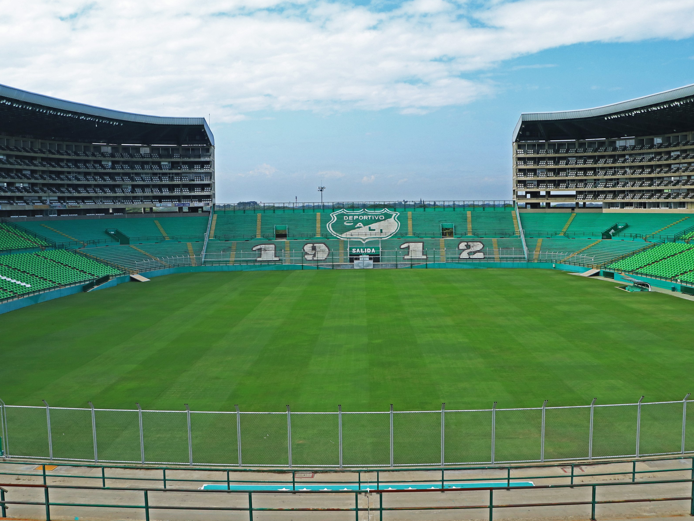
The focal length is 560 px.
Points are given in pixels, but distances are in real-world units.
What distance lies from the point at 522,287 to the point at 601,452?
1223 inches

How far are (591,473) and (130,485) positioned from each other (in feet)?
37.9

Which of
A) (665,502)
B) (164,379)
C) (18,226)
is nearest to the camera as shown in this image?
(665,502)

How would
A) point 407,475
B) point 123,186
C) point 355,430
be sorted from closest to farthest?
point 407,475
point 355,430
point 123,186

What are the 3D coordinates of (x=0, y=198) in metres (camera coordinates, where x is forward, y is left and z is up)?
(61.67, 37.98, 6.82)

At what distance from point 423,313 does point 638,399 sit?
55.4 ft

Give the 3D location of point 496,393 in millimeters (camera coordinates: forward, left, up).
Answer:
(20218, -5408, -4811)

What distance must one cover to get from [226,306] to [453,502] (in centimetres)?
2871

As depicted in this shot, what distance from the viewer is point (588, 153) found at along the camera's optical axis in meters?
75.3

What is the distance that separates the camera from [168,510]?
11931 millimetres

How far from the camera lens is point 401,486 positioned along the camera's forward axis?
43.8 feet

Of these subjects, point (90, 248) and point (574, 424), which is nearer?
point (574, 424)

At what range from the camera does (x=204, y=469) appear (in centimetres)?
1374

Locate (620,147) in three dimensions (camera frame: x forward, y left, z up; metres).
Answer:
(73.43, -36.51, 15.11)

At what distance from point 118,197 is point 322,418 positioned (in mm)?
64364

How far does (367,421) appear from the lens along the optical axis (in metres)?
18.0

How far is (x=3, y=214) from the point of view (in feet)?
206

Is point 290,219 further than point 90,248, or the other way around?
point 290,219

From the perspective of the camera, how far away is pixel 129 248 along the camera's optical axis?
63.0 m

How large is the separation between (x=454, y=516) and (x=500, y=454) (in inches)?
193

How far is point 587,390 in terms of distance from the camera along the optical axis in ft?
66.7

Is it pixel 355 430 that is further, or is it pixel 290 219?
pixel 290 219

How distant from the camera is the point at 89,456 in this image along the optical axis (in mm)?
15575
